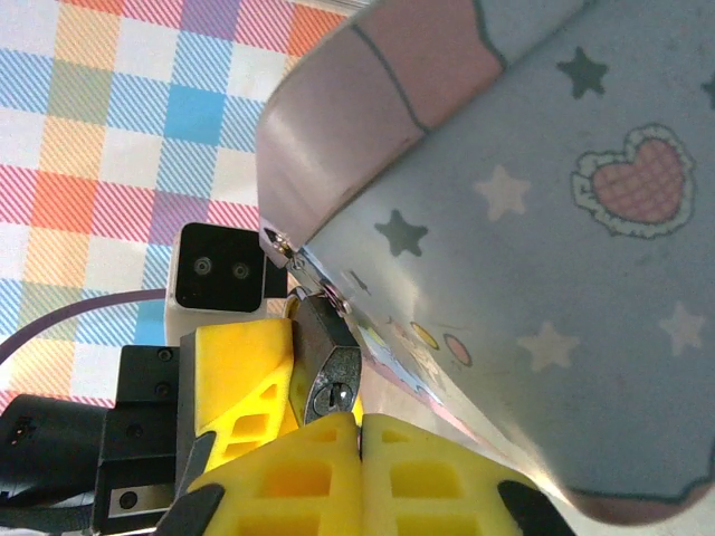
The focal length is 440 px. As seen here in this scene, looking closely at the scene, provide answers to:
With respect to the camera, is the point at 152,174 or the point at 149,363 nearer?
the point at 149,363

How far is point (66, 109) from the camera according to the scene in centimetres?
68.0

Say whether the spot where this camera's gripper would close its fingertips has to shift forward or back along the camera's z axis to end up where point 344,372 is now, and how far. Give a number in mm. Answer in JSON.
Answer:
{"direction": "forward", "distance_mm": 31}

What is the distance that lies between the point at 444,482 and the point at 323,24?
81.0cm

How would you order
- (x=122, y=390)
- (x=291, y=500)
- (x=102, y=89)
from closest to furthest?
1. (x=291, y=500)
2. (x=122, y=390)
3. (x=102, y=89)

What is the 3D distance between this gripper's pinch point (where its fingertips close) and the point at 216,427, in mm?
50

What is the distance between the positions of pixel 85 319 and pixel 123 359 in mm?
625

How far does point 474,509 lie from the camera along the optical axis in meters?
0.058

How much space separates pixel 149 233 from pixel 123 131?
0.550ft

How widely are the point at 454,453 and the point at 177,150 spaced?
2.431 feet

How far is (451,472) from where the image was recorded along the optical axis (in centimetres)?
6.9

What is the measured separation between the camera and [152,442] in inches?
6.32

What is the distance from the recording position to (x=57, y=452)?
20.3 cm

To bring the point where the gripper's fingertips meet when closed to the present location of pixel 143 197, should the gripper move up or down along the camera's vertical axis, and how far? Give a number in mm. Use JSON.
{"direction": "up", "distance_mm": 152}

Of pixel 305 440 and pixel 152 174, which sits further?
pixel 152 174

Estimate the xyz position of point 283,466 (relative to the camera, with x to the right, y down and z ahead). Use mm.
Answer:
(-11, 32, 71)

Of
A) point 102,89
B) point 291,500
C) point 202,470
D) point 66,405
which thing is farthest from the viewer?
point 102,89

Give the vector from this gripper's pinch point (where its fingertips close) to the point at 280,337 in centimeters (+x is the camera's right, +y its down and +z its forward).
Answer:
(-2.3, -1.5, 3.8)

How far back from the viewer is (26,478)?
19.6cm

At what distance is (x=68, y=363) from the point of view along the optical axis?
0.694m

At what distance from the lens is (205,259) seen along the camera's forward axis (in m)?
0.208

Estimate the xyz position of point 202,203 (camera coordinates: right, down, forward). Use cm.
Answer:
(-24.6, -10.8, 72.1)

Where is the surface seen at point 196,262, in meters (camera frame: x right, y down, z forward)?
(-0.073, -0.003, 0.206)

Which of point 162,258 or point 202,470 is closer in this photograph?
point 202,470

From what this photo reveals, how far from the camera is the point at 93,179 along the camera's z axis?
27.21 inches

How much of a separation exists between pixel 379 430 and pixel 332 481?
1.7 centimetres
